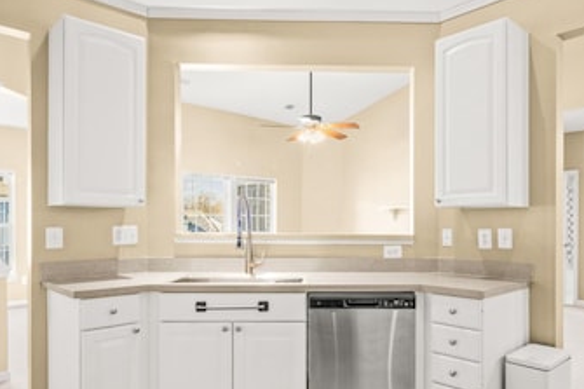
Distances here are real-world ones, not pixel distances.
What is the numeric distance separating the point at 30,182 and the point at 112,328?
99cm

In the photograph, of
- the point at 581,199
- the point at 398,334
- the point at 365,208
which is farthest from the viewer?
the point at 365,208

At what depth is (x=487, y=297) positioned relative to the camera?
233cm

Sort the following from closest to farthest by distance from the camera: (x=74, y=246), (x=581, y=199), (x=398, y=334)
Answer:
(x=398, y=334) → (x=74, y=246) → (x=581, y=199)

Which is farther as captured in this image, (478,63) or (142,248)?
(142,248)

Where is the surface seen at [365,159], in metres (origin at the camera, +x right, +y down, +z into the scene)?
(1.21, -0.54, 7.84)

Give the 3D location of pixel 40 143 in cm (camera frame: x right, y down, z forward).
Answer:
(-141, -28, 292)

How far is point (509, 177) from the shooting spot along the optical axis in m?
2.60

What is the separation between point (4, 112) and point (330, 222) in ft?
15.9

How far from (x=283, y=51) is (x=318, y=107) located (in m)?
4.20

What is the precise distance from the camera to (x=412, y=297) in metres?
2.54

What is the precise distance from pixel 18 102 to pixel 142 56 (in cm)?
346

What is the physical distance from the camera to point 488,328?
7.69 feet

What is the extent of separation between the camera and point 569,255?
6.64m

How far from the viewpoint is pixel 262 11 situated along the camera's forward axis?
3238mm

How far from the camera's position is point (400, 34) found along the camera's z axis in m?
3.20

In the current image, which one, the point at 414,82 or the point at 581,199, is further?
the point at 581,199

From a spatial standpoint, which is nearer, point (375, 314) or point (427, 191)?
point (375, 314)

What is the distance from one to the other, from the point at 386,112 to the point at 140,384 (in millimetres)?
5805

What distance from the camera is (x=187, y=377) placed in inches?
103

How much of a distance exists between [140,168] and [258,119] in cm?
519

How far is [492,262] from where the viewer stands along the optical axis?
2.87m

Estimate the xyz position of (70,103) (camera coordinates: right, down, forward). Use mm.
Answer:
(-1201, -486, 2819)
